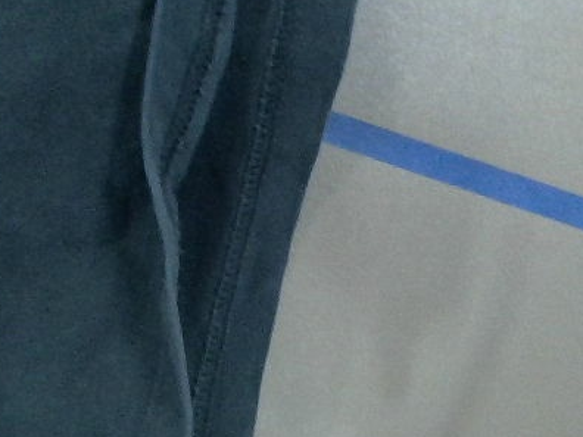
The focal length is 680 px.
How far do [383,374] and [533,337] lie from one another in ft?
0.17

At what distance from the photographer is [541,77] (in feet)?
0.72

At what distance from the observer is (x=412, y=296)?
21.6 centimetres

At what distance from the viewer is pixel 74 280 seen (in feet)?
0.65

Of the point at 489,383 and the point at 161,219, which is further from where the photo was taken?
the point at 489,383

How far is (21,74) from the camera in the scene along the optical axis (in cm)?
19.6

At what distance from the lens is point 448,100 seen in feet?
0.71

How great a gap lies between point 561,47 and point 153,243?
5.54 inches

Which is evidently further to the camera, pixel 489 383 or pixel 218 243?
pixel 489 383

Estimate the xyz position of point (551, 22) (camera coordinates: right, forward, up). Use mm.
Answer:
(81, 221, 61)

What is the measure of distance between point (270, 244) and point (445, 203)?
0.06 metres

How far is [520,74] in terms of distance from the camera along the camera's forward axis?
219mm

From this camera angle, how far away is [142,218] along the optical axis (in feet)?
0.65

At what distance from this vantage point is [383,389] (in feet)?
0.71

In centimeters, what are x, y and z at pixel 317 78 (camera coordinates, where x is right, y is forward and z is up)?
(0.7, 20.0, 4.0)

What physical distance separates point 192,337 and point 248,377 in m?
0.02

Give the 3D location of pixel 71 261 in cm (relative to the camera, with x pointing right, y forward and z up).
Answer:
(-6.5, 19.7, -1.3)

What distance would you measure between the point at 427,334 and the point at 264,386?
0.05 meters

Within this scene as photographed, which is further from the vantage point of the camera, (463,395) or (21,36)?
(463,395)

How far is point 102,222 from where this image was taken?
0.649ft

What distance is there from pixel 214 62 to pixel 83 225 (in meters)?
0.06
